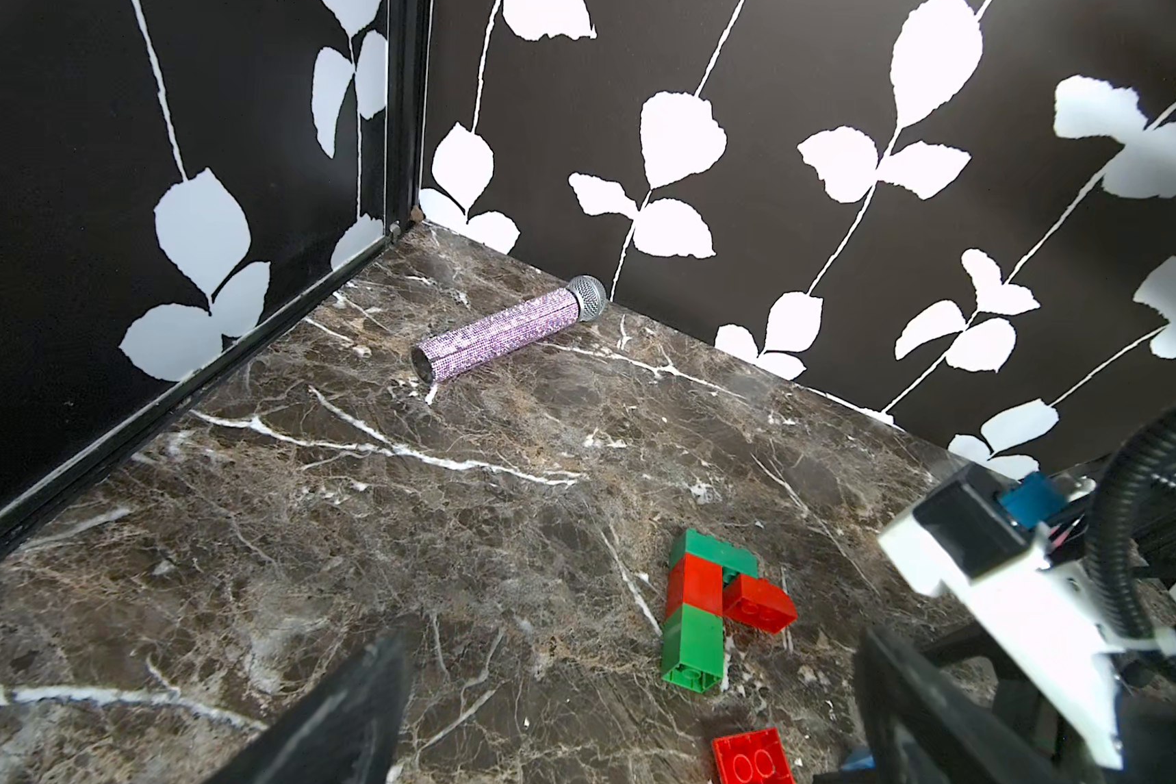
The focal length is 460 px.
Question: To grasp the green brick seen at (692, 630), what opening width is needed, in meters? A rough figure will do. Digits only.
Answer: 0.04

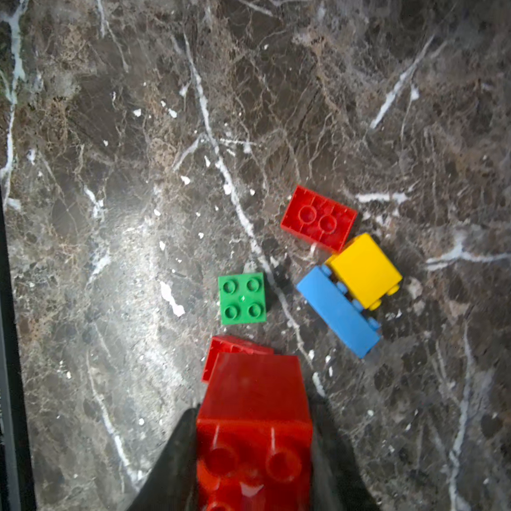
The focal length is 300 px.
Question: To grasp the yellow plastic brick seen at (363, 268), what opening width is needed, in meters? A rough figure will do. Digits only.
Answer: 0.03

